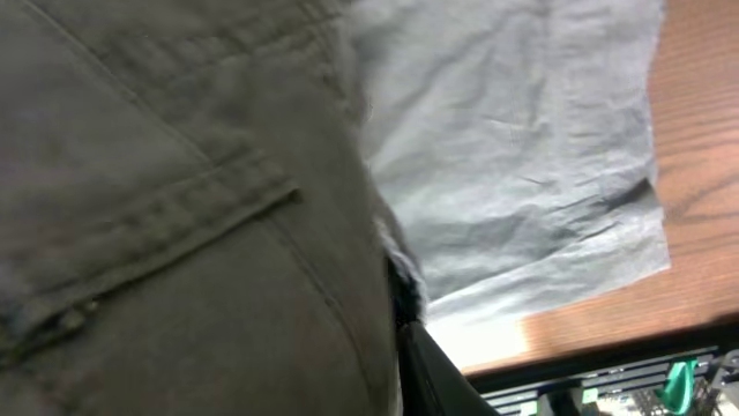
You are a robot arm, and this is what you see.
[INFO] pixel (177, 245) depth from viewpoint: 11 cm.
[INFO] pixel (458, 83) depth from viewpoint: 22 cm.
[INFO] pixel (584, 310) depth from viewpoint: 34 cm.
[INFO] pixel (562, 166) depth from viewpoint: 25 cm.
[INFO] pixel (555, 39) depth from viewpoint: 21 cm.
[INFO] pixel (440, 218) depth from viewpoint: 27 cm.
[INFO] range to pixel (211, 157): 15 cm.
